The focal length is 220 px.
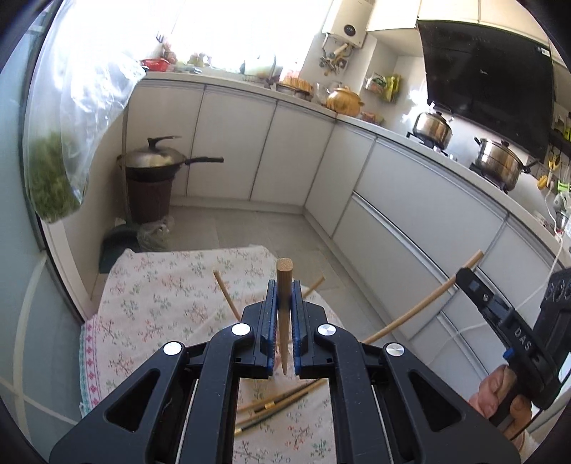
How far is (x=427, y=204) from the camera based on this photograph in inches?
28.65

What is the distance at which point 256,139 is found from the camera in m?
1.145

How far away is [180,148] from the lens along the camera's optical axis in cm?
100.9

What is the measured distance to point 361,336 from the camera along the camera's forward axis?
33.11 inches

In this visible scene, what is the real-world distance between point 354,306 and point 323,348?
101.6 cm

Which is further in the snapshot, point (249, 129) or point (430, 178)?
point (249, 129)

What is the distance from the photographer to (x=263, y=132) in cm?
113.4

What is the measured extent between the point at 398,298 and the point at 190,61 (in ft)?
6.364

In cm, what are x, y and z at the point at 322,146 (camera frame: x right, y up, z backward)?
(23.7, 55.3, -131.6)

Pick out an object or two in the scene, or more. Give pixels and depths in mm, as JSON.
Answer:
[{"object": "light brown round wooden chopstick", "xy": [283, 307], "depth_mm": 115}, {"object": "floral cloth", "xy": [150, 285], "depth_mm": 447}, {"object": "lidded dark wok", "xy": [157, 159], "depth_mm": 774}]

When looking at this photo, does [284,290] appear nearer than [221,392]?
No

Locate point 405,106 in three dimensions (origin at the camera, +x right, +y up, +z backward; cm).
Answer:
(91.1, 96.4, -128.5)

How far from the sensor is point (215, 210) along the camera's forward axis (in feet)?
4.342

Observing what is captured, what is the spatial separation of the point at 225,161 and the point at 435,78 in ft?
4.630

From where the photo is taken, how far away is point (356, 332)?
0.849 meters

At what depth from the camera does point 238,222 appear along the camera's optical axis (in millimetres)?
1303

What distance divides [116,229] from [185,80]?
77.9 cm

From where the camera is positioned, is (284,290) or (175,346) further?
(284,290)
